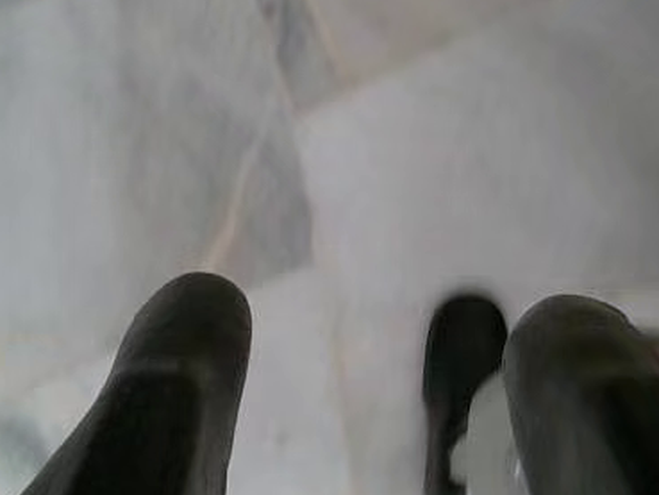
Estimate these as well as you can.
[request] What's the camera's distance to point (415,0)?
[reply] I'd estimate 68.0 centimeters.
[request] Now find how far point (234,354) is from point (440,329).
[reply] 55.3 centimeters
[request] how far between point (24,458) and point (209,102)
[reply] It's about 36.1 centimeters.
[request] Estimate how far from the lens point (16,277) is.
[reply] Roughly 65.4 centimeters.
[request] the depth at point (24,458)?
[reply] About 63.5 centimeters.
